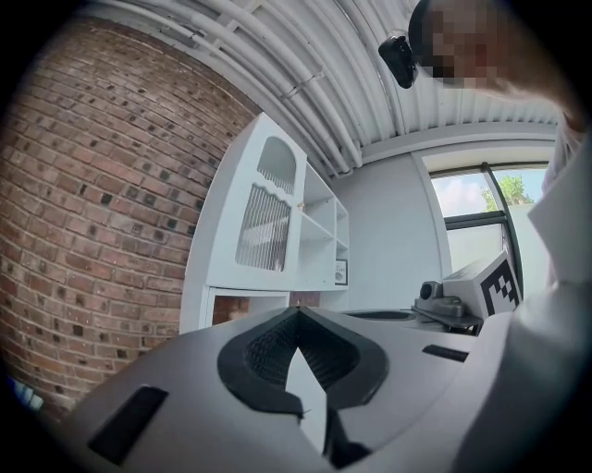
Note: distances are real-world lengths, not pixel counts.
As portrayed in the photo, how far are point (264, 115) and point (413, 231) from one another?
1415 mm

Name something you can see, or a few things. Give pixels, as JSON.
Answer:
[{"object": "large window", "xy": [477, 209]}]

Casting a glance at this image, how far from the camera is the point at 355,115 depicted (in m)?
1.15

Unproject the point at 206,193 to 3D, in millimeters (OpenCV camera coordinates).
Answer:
(-413, -201, 569)

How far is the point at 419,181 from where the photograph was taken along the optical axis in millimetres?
1108

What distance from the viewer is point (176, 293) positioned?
0.42m

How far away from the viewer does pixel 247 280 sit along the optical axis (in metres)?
0.35

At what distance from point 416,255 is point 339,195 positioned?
1.07m

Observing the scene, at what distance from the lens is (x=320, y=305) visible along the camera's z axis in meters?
1.13

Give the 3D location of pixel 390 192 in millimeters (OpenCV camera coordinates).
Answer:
(1002, -468, 1273)

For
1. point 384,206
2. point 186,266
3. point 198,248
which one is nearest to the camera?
point 198,248

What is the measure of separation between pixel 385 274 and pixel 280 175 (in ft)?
3.93

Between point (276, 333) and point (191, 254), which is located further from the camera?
point (191, 254)

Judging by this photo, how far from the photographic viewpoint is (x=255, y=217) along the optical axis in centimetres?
39.9

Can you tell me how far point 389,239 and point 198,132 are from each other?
162.2cm

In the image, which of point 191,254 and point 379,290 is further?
point 379,290

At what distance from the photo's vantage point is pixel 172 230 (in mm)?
444

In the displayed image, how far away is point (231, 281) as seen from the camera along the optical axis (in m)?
0.32
